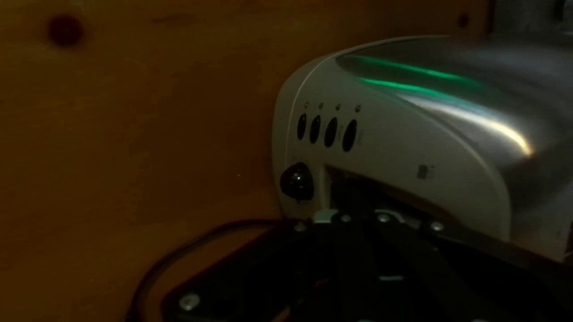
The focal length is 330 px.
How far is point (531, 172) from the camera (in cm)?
12.9
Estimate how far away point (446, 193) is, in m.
0.136
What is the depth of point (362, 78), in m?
0.185
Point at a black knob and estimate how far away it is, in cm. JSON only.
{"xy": [297, 186], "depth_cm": 20.8}
